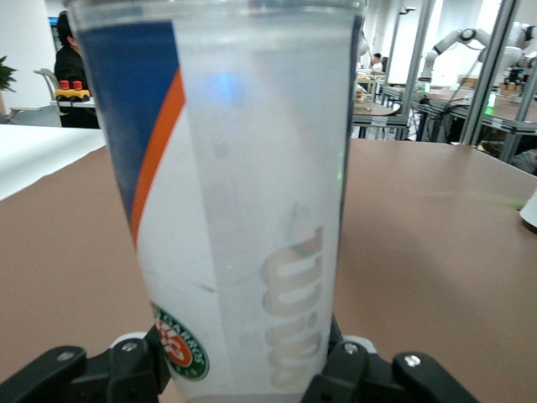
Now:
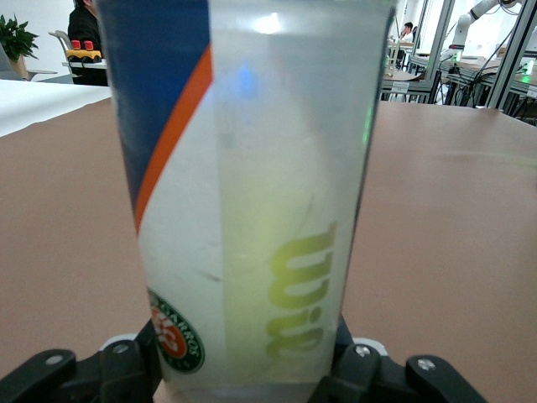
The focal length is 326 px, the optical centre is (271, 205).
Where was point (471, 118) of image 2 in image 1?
[449, 156]
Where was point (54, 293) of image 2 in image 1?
hidden
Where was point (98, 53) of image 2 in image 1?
[87, 92]
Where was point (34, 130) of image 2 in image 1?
[43, 184]
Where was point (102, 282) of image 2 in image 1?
hidden
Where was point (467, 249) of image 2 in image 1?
[467, 296]
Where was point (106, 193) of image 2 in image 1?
[131, 253]
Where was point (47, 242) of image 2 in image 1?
[88, 310]
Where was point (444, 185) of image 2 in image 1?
[436, 230]
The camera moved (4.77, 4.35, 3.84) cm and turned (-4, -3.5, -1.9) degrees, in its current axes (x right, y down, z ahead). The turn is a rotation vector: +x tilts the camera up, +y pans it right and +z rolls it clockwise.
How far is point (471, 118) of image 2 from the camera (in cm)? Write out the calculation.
Match in image 1: (449, 156)
Lens distortion: small
With the camera's turn undone = (449, 156) rotated by (4, 3.5, 1.9) degrees = (480, 137)
Disparity in y = 137 - 118 = 19 px
Pixels from centre = 137 - 205 = -68 px
Depth = (focal length * move down - pixels from centre * move ahead) / disparity = (326 * 4.35 - (-68) * 3.84) / 19 = (1418.1 - (-261.12)) / 19 = 1679.22 / 19 = 88.4 cm
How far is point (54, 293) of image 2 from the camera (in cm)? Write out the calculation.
Match in image 1: hidden, so can't triangulate
Depth ≈ 26.3 cm
